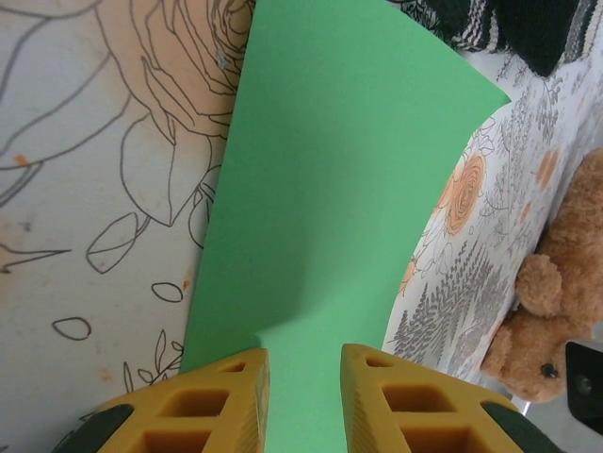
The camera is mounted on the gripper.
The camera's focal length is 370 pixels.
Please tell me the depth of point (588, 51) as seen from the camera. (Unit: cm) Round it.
Its depth is about 18cm.
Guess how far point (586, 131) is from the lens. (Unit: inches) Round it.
The depth is 17in.
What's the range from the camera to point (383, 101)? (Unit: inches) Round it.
Looks like 4in.
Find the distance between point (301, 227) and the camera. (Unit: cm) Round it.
Point (301, 227) sits about 9cm away.
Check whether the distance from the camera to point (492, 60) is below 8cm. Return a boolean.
False
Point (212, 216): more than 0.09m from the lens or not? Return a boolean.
False
